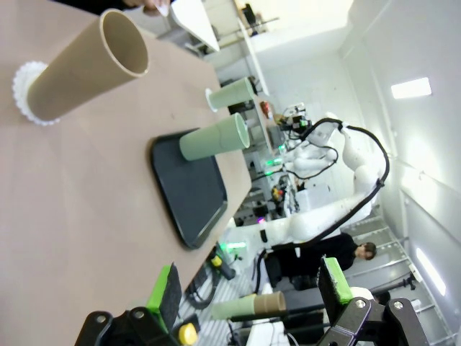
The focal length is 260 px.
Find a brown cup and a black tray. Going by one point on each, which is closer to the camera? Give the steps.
Brown cup: pixel (266, 303), depth ≈ 79.5 cm
Black tray: pixel (192, 189), depth ≈ 65.0 cm
Comparison: 65.0 < 79.5
Closer: black tray
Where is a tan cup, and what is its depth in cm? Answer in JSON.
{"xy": [106, 57], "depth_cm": 21.1}
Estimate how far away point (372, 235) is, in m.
4.63
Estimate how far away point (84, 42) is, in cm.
20.6
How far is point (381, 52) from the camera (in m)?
3.05
